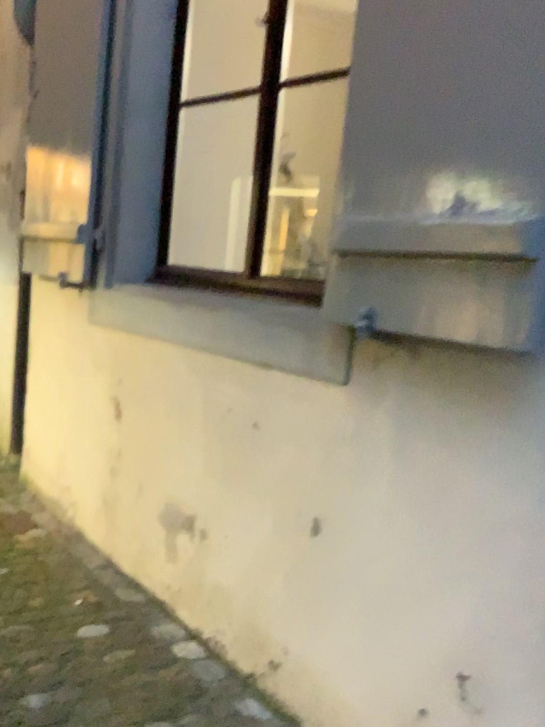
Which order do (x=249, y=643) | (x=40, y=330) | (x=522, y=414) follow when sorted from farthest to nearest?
(x=40, y=330) > (x=249, y=643) > (x=522, y=414)

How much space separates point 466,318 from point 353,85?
0.66 metres

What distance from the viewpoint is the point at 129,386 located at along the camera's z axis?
297 cm

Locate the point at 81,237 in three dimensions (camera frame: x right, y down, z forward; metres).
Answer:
(-0.70, -0.46, 3.19)

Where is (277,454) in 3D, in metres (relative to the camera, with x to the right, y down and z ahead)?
(0.01, 0.24, 2.26)

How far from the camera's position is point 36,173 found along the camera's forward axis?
3.54 metres

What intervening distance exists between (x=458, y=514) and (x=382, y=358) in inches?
15.9

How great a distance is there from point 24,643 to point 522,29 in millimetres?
2053

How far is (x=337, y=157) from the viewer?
2.02m

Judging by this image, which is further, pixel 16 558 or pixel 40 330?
pixel 40 330

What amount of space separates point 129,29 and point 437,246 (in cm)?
188

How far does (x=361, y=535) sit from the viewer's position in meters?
1.99

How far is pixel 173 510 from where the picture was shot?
2716mm

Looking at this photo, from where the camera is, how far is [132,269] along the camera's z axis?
316 centimetres

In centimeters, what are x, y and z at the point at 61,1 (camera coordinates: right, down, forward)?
(-80, -137, 336)

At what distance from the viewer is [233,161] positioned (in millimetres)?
3390

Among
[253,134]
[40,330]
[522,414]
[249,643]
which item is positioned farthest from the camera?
[40,330]

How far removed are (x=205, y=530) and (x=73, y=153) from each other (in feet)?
5.18

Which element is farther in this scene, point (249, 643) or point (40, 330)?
point (40, 330)

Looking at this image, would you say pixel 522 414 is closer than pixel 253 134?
Yes

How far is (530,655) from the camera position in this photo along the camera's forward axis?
5.24 ft

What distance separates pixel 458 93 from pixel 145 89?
5.53 ft

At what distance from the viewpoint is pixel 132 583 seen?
288 centimetres
